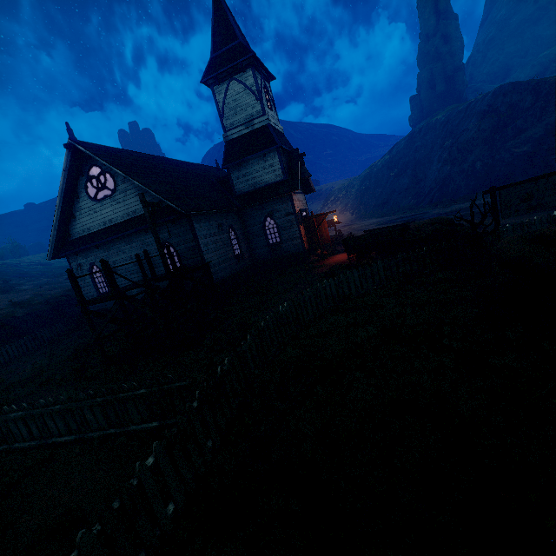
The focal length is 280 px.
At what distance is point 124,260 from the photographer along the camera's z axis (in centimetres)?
1669

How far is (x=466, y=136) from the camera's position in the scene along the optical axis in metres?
38.2

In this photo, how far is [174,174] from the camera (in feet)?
60.2

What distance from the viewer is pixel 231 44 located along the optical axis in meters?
18.0

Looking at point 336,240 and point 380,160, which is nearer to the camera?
point 336,240

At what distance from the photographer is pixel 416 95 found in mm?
63594

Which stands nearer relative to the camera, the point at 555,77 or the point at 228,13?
the point at 228,13

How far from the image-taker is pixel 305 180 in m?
21.6

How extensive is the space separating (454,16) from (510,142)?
46527 millimetres

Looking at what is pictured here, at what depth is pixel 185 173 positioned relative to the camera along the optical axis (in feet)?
65.6

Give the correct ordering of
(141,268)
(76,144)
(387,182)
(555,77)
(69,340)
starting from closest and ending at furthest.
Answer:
1. (141,268)
2. (76,144)
3. (69,340)
4. (555,77)
5. (387,182)

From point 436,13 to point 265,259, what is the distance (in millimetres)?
73135

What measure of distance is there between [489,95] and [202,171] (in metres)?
42.9

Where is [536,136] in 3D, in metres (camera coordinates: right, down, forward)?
(27.80, -15.19, 29.91)

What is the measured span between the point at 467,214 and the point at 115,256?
83.3 feet

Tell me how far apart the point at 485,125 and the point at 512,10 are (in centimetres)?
8248

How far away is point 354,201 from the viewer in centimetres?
5816

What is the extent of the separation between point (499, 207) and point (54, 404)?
88.8ft

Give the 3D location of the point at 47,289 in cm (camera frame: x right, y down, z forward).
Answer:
(-2422, 123, 2919)

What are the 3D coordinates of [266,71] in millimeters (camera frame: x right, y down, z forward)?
(-819, -14415, 19422)

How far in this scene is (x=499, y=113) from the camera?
1411 inches

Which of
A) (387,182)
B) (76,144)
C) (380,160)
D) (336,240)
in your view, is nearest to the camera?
(76,144)
